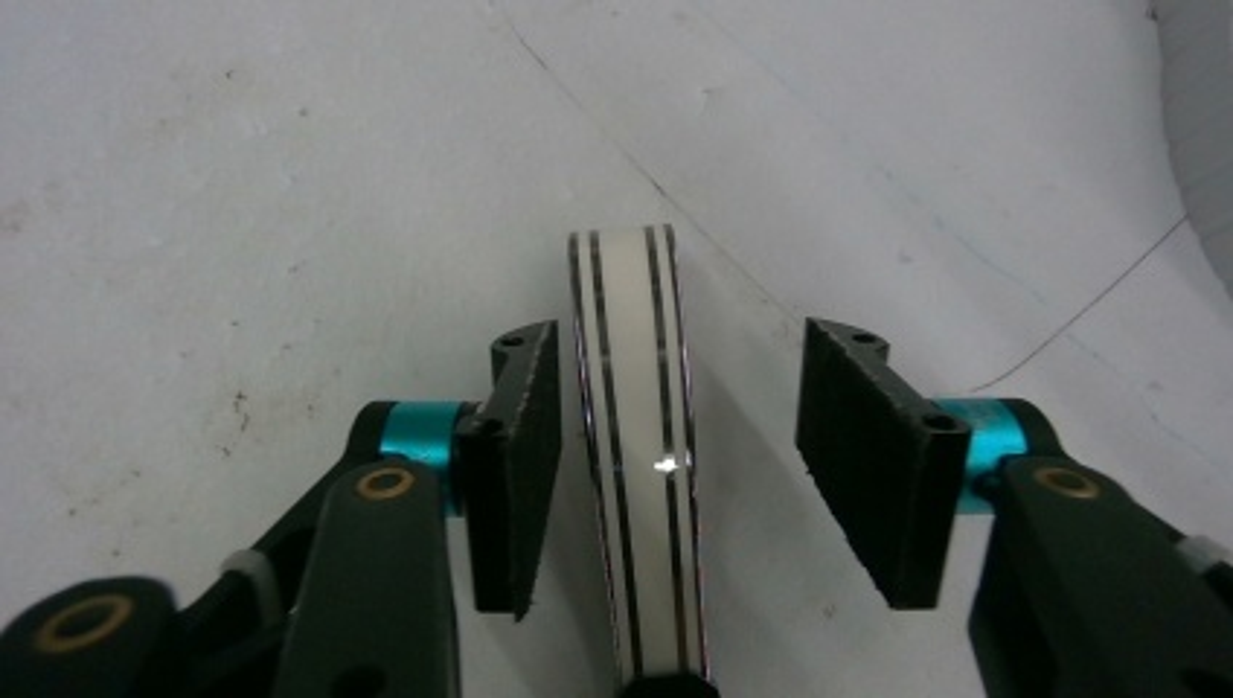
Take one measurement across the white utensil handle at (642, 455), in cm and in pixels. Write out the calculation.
True span: about 1.6 cm
Opposite edges: (593, 460), (694, 450)
Span in pixels = sqrt((694 - 593)^2 + (460 - 450)^2) = 101 px
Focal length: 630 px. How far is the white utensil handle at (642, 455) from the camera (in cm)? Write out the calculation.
Depth = focal length * true span / span in pixels = 630 * 1.6 / 101 = 10.0 cm
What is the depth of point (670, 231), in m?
0.105
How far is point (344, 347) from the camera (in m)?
0.120
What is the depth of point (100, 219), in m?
0.129
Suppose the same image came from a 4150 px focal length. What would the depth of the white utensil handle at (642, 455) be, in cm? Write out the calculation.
Depth = focal length * true span / span in pixels = 4150 * 1.6 / 101 = 65.7 cm
